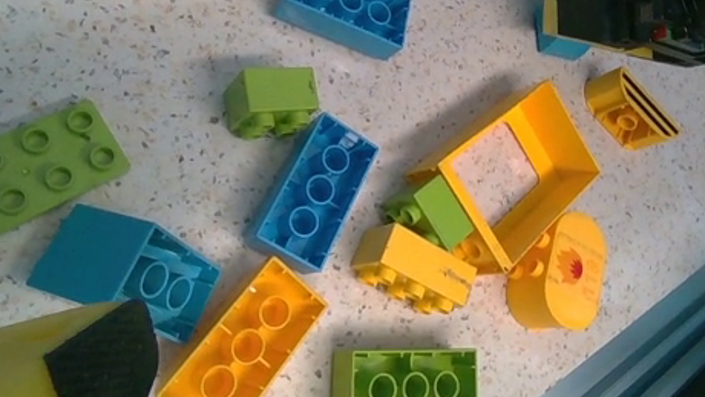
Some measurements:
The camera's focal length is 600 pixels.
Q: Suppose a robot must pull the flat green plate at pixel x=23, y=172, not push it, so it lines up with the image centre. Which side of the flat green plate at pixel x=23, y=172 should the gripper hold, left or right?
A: right
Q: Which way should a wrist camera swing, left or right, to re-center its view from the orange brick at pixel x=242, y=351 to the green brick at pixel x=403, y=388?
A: right
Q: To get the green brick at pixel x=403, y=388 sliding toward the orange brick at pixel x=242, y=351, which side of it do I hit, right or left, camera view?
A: right
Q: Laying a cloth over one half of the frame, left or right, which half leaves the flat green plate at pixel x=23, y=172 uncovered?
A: right
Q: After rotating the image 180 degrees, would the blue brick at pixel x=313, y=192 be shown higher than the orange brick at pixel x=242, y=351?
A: no
